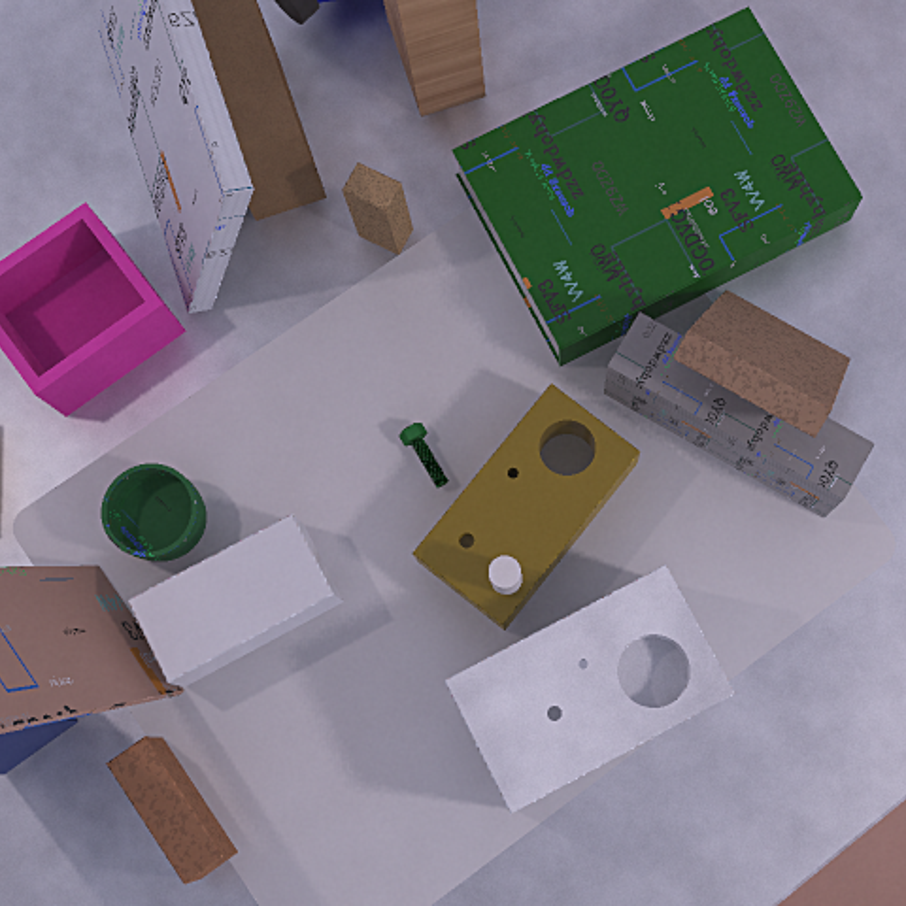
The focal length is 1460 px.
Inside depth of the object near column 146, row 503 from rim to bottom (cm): 2.3cm
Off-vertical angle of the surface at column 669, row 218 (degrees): 90 degrees
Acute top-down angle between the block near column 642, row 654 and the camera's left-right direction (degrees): 27 degrees
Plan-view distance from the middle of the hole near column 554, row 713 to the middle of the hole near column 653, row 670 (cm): 5.2cm
